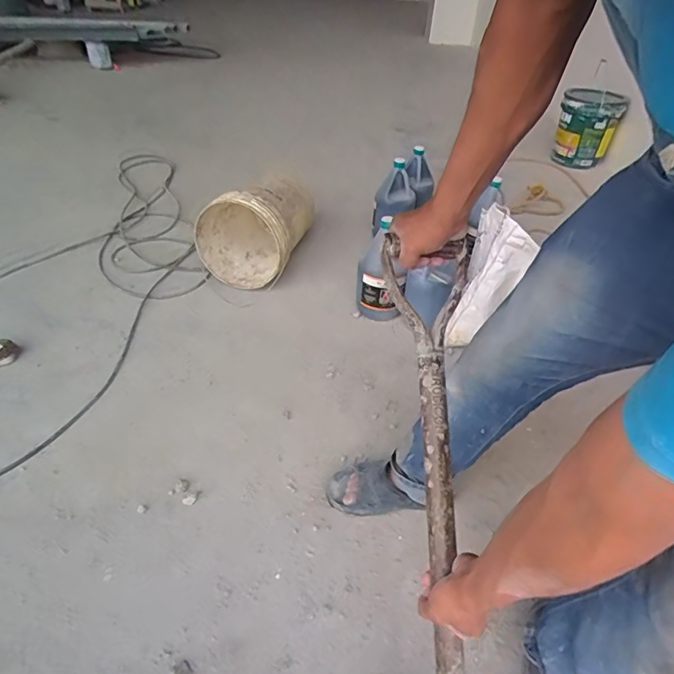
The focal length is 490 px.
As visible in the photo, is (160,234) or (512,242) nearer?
(512,242)

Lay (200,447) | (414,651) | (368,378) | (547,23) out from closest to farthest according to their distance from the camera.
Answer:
1. (547,23)
2. (414,651)
3. (200,447)
4. (368,378)

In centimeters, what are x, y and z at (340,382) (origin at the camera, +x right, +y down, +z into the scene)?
(0.9, 11.9, 126.6)

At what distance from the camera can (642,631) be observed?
502 millimetres

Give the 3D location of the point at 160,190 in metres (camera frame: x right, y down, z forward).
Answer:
(-0.701, -0.579, 1.925)

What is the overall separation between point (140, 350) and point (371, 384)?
2.044ft

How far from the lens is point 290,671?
78.6cm

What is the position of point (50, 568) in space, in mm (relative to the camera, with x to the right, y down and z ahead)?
(-518, 420, 880)

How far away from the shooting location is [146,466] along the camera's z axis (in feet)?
3.474

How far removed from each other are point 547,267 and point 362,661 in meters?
0.690

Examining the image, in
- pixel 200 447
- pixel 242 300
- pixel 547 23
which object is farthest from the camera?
pixel 242 300

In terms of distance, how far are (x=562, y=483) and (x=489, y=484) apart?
0.784 m

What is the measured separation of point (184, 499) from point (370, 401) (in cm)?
49.0

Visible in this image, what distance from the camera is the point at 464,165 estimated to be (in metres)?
0.557

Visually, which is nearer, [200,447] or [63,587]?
[63,587]

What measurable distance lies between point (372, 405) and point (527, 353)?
0.620 meters

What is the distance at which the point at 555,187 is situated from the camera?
2112 millimetres

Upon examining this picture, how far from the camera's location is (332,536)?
955 mm

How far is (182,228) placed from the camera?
1.794 meters

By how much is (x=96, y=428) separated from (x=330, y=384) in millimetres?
559

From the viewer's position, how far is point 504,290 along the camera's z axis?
126.9cm

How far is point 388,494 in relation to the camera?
97.9 centimetres
